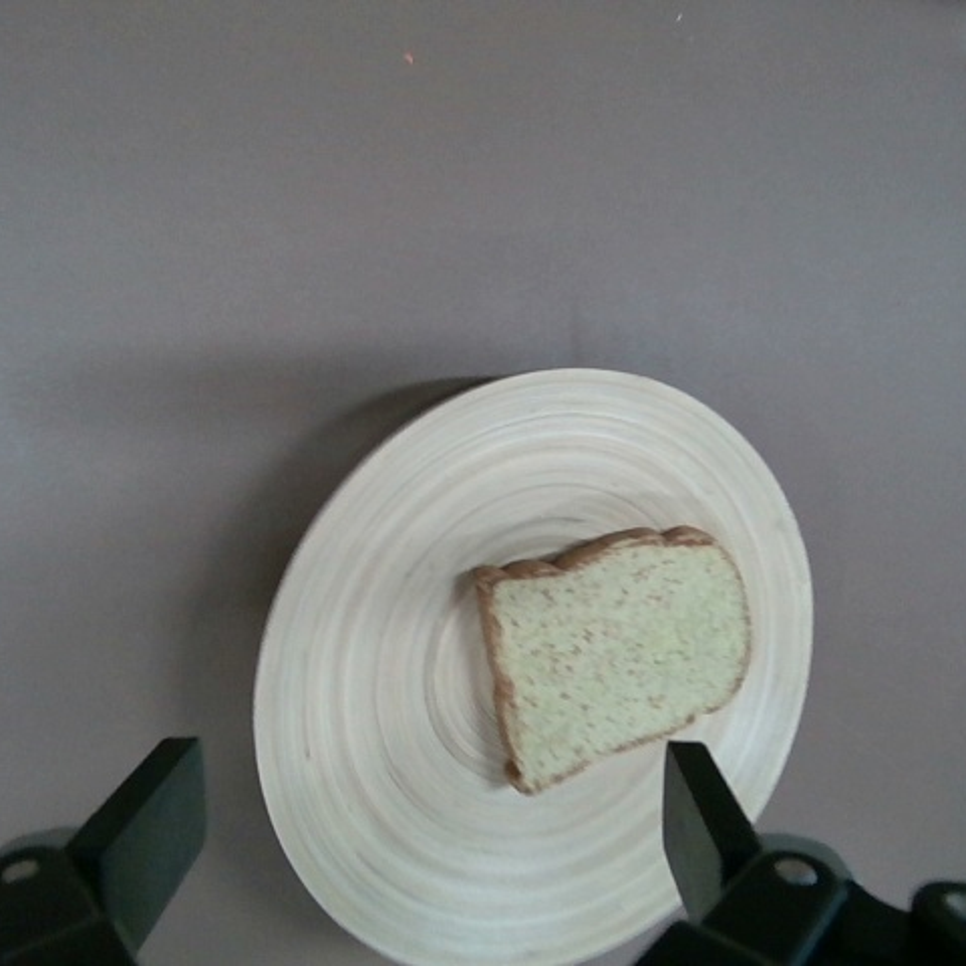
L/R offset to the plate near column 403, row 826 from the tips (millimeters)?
Looks like 28 millimeters to the left.
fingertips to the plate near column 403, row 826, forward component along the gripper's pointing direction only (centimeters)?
20.1 centimeters ahead.
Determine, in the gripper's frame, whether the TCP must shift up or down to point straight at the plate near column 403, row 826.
You'd move down.
